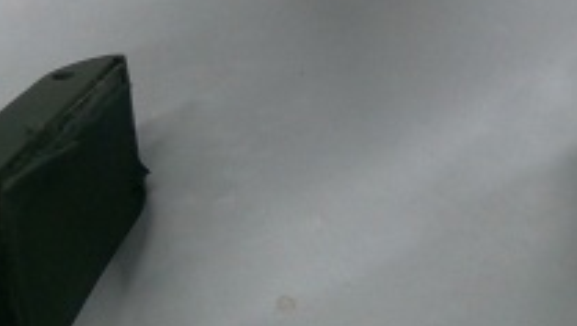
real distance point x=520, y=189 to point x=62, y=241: 7.2 centimetres.
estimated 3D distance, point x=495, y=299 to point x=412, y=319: 1.4 centimetres.
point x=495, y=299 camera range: 9.6 centimetres.
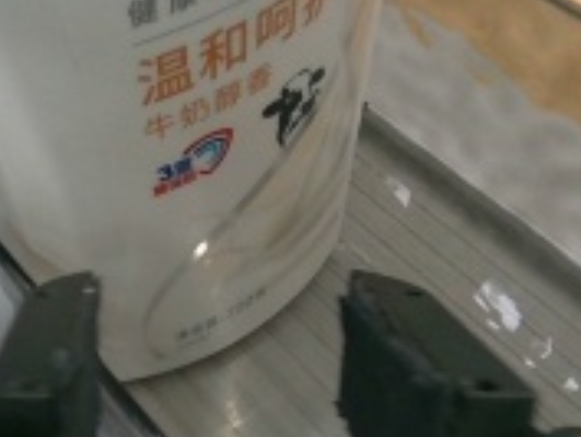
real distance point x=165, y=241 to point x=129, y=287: 1.6 centimetres.
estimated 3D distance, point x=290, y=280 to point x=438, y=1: 9.7 centimetres.
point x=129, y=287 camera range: 16.0 centimetres.
